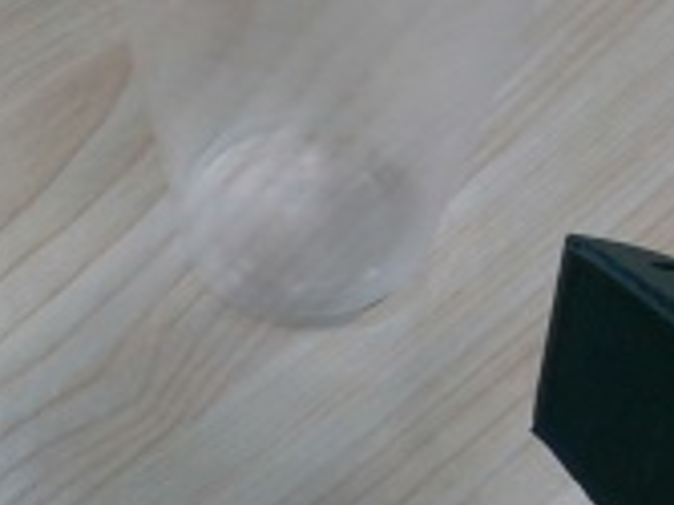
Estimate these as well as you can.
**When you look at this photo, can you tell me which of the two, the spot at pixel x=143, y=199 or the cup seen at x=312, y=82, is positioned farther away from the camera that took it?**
the spot at pixel x=143, y=199

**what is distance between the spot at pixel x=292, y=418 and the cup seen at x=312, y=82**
0.070 metres

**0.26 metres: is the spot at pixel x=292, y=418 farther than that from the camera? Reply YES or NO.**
NO

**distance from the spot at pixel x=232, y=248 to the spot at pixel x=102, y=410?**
0.038 metres

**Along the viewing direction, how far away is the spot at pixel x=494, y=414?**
0.158 metres

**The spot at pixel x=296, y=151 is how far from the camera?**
0.116 metres

